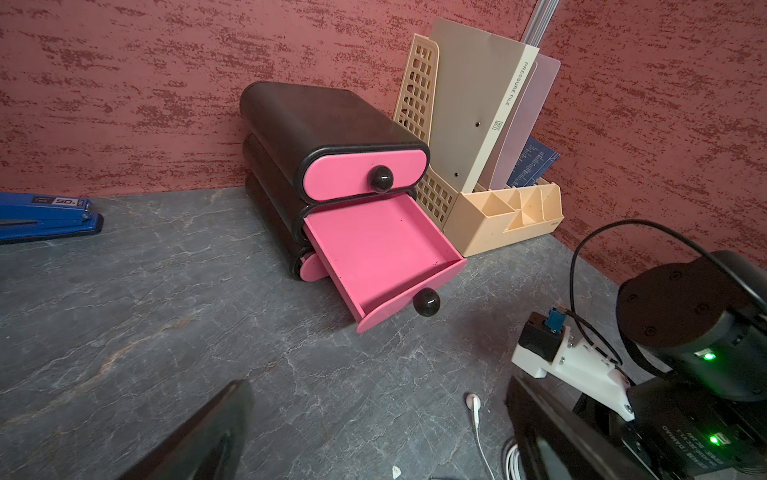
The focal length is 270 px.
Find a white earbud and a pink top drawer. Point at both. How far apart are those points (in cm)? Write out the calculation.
White earbud: at (472, 401), depth ≈ 30.1 cm
Pink top drawer: at (336, 174), depth ≈ 29.2 cm
Offset across the image ≈ 27.9 cm
Depth offset = 30.1 − 29.2 = 0.9 cm
Straight-line distance = √(offset across the image² + depth offset²) = √(27.9² + 0.9²) = 27.9 cm
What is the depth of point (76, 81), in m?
0.34
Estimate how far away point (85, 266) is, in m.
0.31
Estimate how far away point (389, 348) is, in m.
0.33
